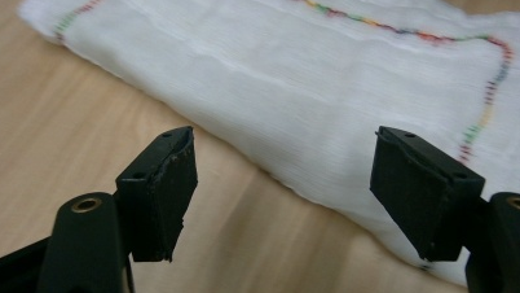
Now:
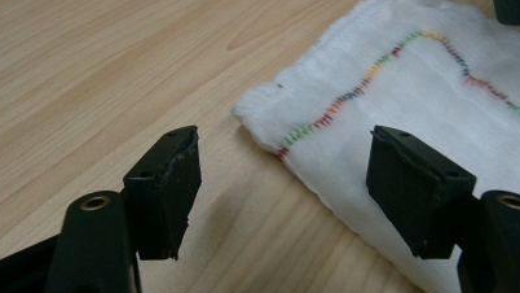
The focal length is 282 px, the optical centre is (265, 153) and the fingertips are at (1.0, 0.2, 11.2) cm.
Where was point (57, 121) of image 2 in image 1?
out of view
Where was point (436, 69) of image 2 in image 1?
out of view
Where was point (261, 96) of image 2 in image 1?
[37, 2]
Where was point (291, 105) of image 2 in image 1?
[58, 3]
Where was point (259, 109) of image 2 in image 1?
[38, 11]
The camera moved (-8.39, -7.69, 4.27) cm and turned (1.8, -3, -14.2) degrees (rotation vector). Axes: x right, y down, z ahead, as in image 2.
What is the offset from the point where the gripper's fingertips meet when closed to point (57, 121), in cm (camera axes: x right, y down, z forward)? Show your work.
In image 1: out of view, so can't triangulate
Depth by eye ≈ 13.8 cm
Right of the camera = (x − centre x) × depth ÷ focal length = (57 − 265) × 13.8 ÷ 282 = -10.2 cm
Down from the camera = (y − centre y) × depth ÷ focal length = (121 − 153) × 13.8 ÷ 282 = -1.6 cm
Offset = (right, down, depth) − fingertips = (-10.2, -1.6, 13.8) − (1.0, 0.2, 11.2) = (-11.2, -1.8, 2.6) cm
Between the fingers? no
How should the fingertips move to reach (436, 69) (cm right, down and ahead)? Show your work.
In image 1: out of view, so can't triangulate
Depth by eye ≈ 13.5 cm
Right of the camera = (x − centre x) × depth ÷ focal length = (436 − 265) × 13.5 ÷ 282 = 8.2 cm
Down from the camera = (y − centre y) × depth ÷ focal length = (69 − 153) × 13.5 ÷ 282 = -4.0 cm
Offset = (right, down, depth) − fingertips = (8.2, -4.0, 13.5) − (1.0, 0.2, 11.2) = (7.2, -4.2, 2.3) cm
Between the fingers? no
